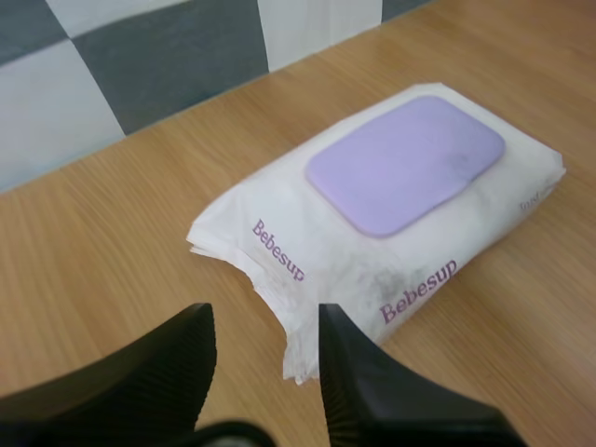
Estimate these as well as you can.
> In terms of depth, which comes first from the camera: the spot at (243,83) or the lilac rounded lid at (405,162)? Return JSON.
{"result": "lilac rounded lid at (405,162)"}
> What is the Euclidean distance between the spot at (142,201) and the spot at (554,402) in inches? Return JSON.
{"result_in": 12}
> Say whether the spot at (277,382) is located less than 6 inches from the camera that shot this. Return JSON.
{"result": false}
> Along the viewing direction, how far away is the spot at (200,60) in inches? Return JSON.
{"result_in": 13}
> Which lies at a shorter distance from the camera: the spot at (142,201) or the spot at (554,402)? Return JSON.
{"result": "spot at (554,402)"}
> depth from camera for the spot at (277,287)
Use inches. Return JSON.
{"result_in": 8}
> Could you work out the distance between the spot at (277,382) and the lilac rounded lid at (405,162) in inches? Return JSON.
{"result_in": 6}
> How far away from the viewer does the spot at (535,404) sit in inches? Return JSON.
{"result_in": 8}
